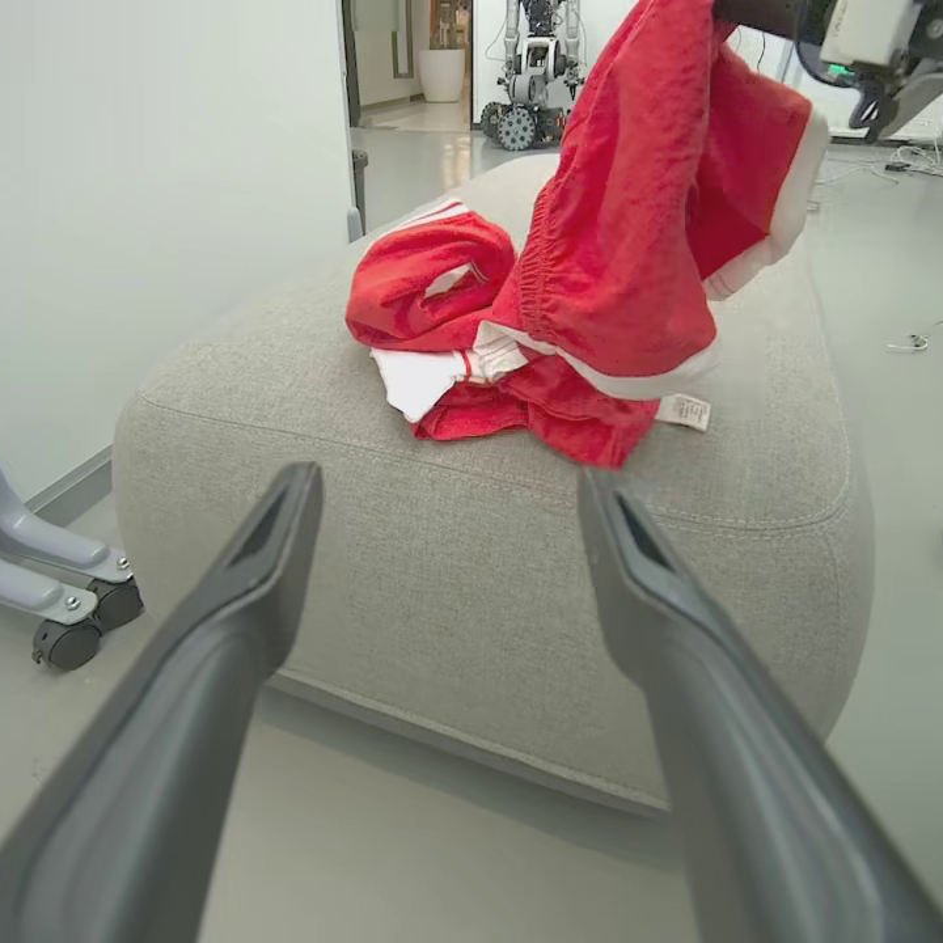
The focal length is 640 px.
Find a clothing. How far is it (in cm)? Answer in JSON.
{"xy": [671, 207], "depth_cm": 27.3}
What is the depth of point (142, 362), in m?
0.92
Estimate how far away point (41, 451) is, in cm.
78.9
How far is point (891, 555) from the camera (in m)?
0.78
